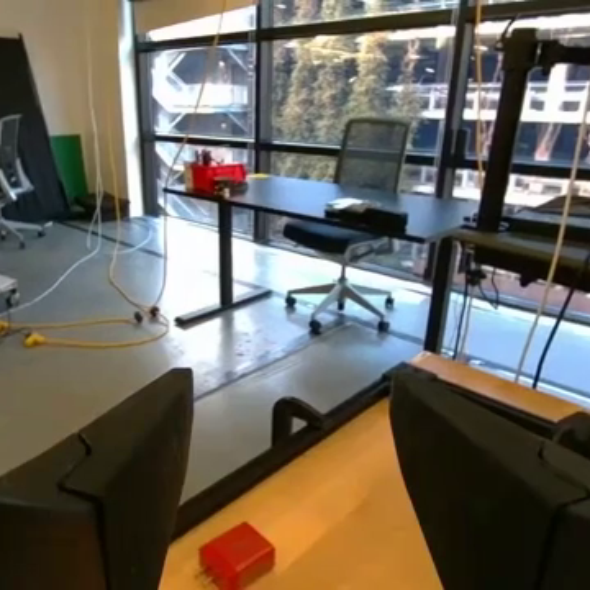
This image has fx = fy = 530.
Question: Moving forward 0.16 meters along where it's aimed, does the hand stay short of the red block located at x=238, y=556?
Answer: yep

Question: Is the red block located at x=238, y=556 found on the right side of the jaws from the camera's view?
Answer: nope

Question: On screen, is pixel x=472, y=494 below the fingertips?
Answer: yep

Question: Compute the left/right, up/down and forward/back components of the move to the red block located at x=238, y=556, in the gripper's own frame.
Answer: left: 0.013 meters, down: 0.329 meters and forward: 0.277 meters

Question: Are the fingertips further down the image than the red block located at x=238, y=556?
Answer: nope

